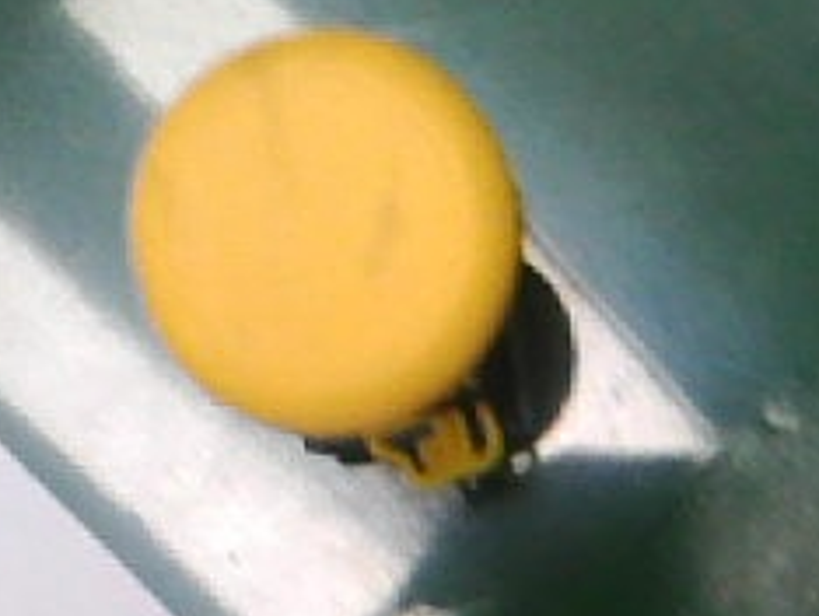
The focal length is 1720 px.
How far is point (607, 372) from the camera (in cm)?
23.6
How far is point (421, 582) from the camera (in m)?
0.240
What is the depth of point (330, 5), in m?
0.241
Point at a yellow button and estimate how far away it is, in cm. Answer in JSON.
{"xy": [327, 190], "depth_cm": 14.9}
